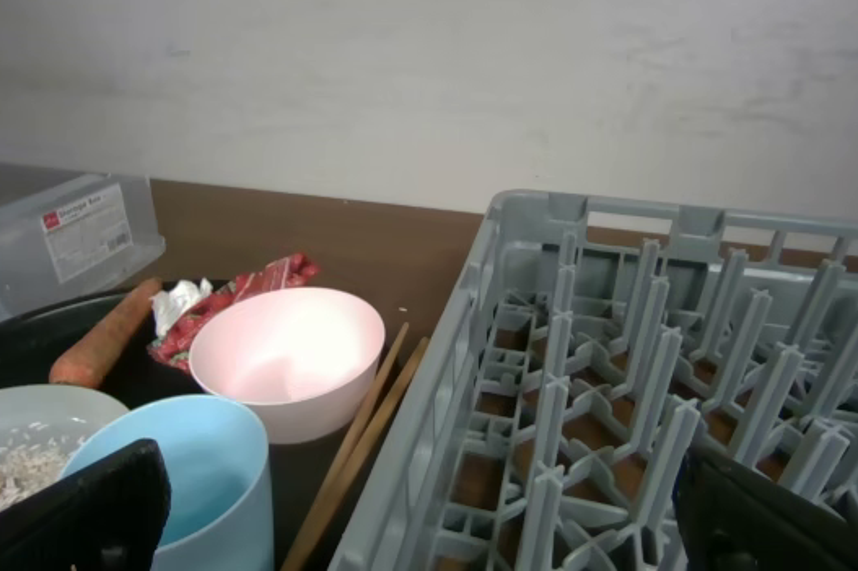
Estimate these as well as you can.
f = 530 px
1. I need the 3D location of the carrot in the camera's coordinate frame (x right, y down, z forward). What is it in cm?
(-21.7, 5.6, 34.9)
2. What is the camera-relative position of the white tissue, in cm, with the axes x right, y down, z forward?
(-19.2, 2.1, 41.6)
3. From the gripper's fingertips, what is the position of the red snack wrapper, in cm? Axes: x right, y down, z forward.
(-9.9, -3.9, 33.1)
